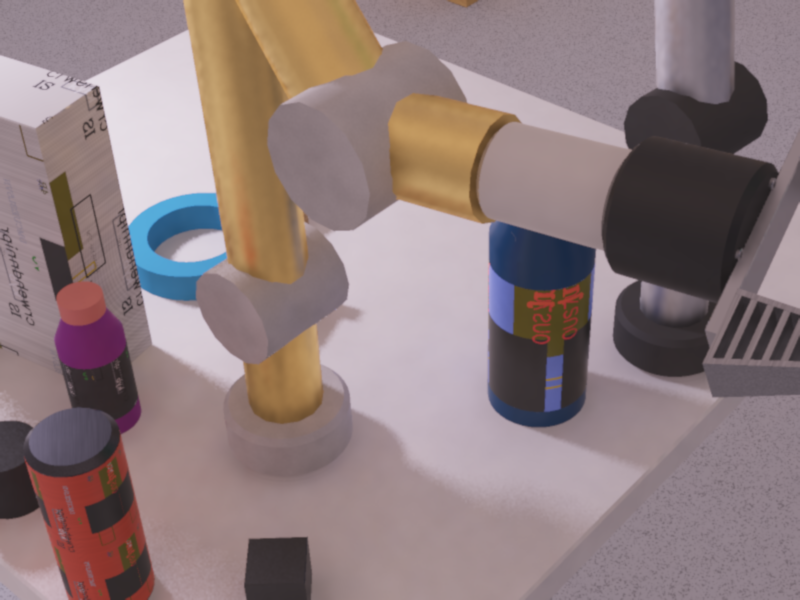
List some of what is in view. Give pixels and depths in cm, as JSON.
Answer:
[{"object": "can", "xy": [89, 505], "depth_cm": 73.2}, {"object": "cube", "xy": [278, 569], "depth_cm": 78.1}]

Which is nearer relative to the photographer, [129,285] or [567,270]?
[567,270]

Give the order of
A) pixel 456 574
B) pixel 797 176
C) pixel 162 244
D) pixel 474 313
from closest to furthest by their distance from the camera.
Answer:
pixel 797 176, pixel 456 574, pixel 474 313, pixel 162 244

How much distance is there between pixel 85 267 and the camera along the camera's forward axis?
2.953 ft

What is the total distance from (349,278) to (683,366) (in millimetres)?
272

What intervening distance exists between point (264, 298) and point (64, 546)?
0.183 metres

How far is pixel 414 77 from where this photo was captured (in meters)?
0.607

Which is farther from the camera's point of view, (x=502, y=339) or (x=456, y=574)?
(x=502, y=339)

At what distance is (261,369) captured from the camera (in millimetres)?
848

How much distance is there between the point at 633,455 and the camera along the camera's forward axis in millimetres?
890

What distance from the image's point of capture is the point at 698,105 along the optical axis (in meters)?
0.820

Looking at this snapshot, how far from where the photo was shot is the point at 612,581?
1587 millimetres

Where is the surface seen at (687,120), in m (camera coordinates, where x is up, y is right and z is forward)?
(0.110, 0.176, 0.814)

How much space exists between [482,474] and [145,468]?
22.7 centimetres

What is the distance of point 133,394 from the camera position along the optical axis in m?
0.919

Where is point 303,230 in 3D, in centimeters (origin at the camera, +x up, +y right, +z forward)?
(4.2, -5.8, 80.3)

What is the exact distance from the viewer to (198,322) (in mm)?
1014

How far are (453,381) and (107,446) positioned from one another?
11.85 inches
